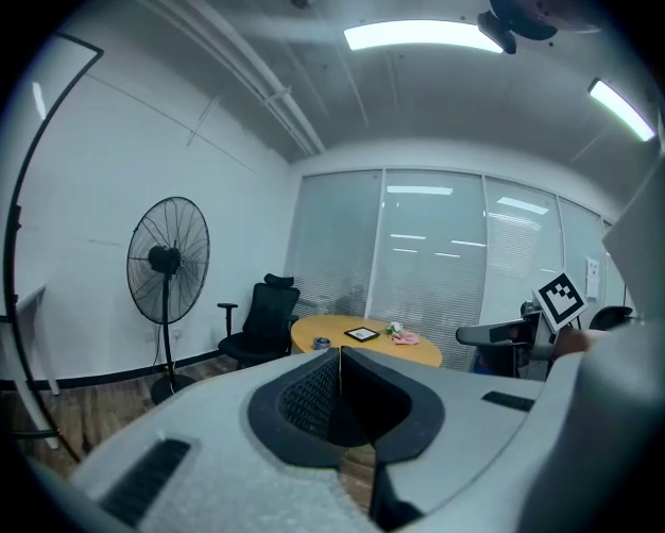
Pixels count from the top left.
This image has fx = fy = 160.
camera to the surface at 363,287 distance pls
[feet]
5.1
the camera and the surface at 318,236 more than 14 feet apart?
no
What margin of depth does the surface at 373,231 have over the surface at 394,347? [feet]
2.4
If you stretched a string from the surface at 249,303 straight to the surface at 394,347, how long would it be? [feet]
5.1
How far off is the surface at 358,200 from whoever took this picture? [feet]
5.5
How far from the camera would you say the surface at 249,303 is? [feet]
5.5
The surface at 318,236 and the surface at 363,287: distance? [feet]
2.5
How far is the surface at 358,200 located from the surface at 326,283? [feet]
3.2
